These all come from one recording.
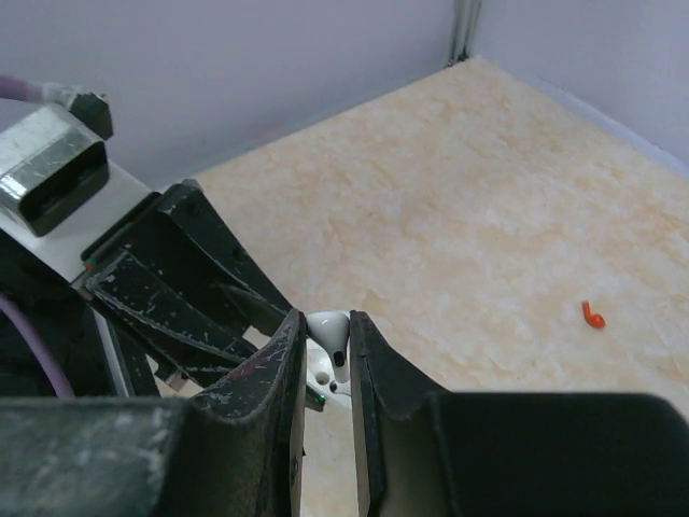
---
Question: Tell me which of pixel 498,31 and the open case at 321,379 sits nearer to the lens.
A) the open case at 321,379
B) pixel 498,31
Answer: A

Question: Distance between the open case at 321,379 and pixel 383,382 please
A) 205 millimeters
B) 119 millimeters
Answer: B

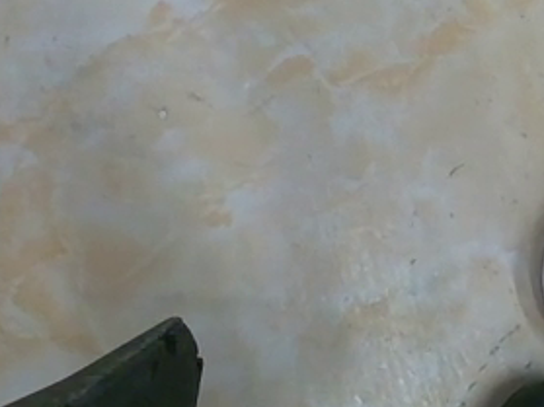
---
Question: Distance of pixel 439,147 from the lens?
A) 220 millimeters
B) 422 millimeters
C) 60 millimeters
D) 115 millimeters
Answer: A

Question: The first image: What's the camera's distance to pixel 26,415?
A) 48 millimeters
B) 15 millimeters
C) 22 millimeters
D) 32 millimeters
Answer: D

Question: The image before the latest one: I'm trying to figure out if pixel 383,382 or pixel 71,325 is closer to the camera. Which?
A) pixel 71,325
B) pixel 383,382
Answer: B

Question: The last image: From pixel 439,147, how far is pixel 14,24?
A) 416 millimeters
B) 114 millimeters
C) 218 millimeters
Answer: B

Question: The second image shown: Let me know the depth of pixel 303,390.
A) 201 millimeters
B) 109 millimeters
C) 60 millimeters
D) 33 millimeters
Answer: A

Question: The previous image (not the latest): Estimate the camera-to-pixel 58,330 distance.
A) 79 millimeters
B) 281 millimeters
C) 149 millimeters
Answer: B

